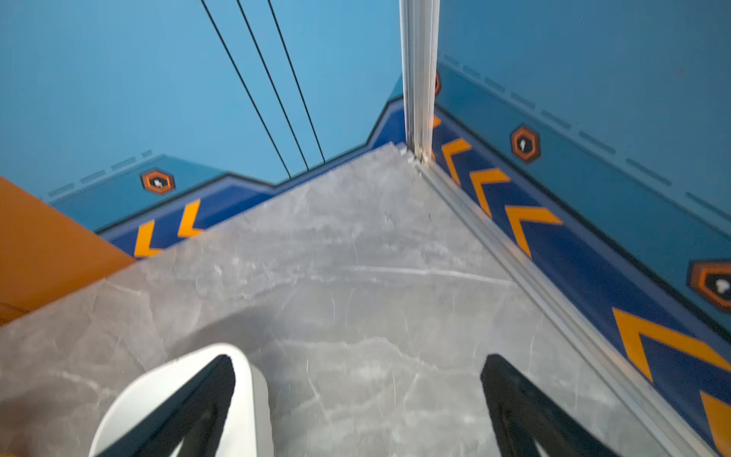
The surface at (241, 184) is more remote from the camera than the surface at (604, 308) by 6.5 in.
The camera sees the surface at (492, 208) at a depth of 16.6 in.
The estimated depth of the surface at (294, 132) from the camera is 17.5 in.
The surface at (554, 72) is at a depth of 9.8 in.
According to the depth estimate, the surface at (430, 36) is 15.2 in from the camera.
